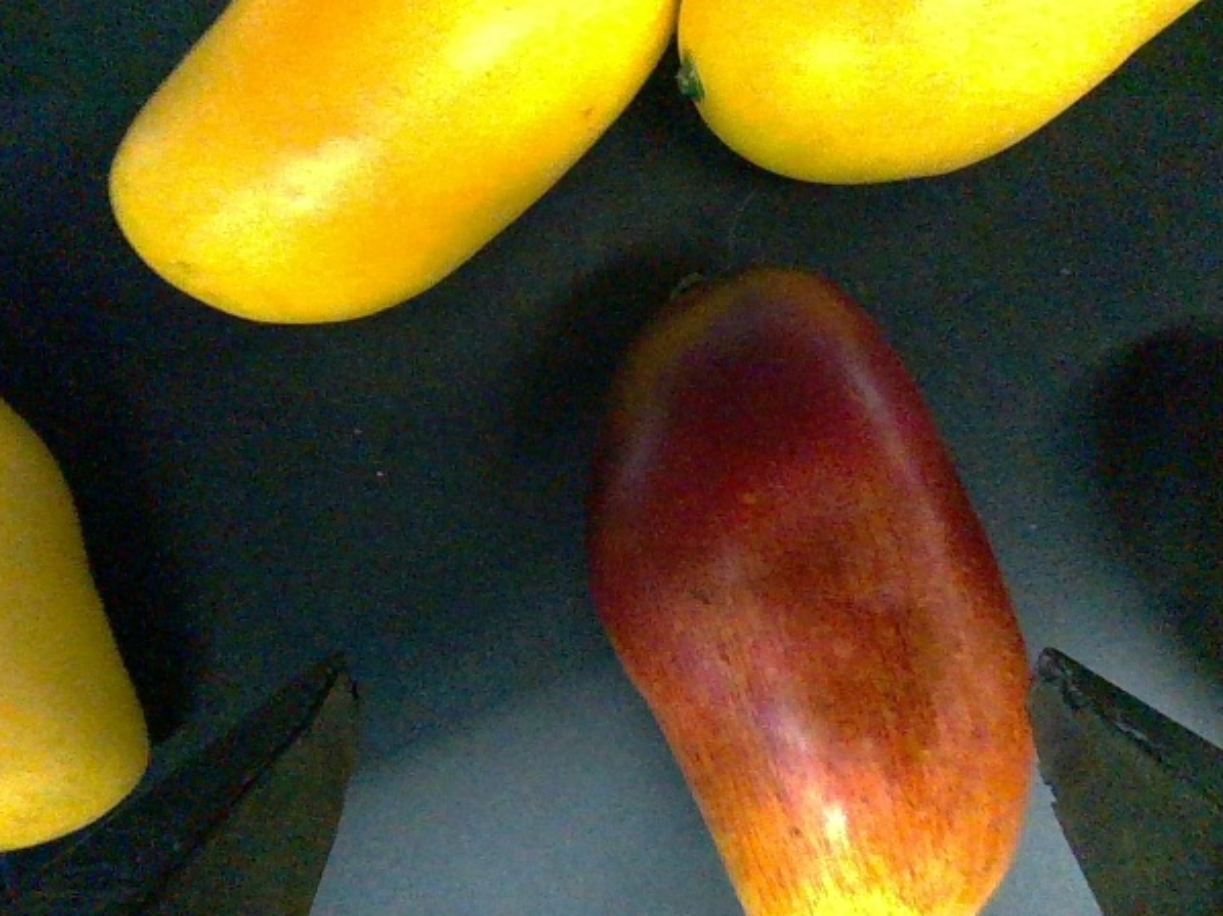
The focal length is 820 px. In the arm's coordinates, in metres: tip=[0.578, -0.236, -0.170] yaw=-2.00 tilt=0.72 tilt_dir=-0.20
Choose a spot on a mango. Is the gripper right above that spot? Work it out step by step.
Mango: pixel (797, 587)
Spot straight below the gripper: (686, 664)
Error right in the picture ≈ 0.017 m
Error up in the picture ≈ 0.011 m
Picture right, in the arm's axes = (cos(yaw), sin(yaw)) = (cos(-2.00), sin(-2.00)) = (-0.416, -0.909)
Picture up, in the arm's axes = (-sin(yaw), cos(yaw)) = (0.909, -0.416)
Move = error right × picture right + error up × picture up = 0.017 × (-0.416, -0.909) + 0.011 × (0.909, -0.416) = (0.003, -0.020) m
Goal = tip + move = (0.578, -0.236) + (0.003, -0.020) = (0.581, -0.256) m
Length of the move = √(0.003² + (-0.020)²) = 0.02022 m
Lined up (within 0.02 m)? 0.02022 ≥ 0.02, so no
